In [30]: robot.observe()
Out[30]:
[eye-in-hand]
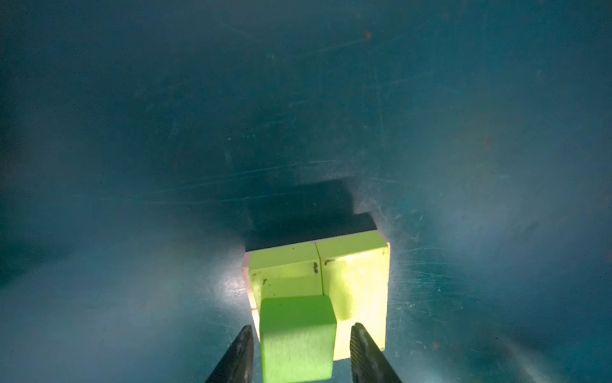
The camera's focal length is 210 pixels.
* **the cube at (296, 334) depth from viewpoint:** 0.08 meters
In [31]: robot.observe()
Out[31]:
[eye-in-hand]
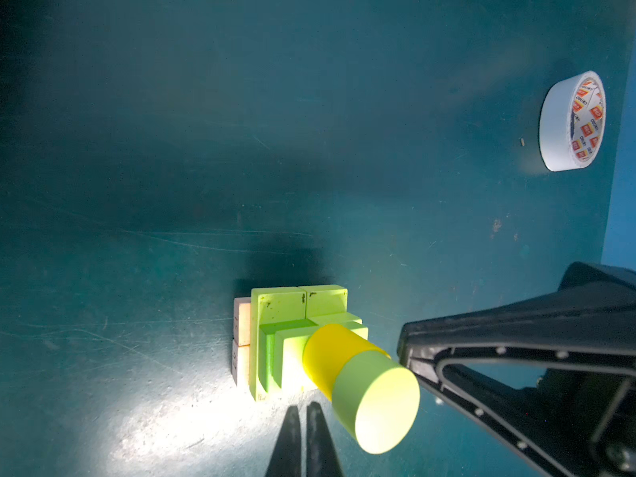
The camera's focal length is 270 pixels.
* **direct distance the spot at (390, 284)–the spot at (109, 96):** 0.22 meters
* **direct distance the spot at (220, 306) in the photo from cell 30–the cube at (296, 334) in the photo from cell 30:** 0.07 meters
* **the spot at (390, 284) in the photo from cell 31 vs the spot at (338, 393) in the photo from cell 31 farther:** the spot at (390, 284) in the photo from cell 31
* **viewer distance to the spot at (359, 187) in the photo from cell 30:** 0.11 meters
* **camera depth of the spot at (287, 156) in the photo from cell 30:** 0.10 meters
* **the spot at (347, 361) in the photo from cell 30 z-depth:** 0.16 meters
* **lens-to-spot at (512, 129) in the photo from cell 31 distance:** 0.30 meters
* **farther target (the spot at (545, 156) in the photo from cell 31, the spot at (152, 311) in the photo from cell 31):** the spot at (545, 156) in the photo from cell 31
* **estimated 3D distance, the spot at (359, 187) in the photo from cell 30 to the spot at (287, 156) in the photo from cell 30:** 0.04 meters
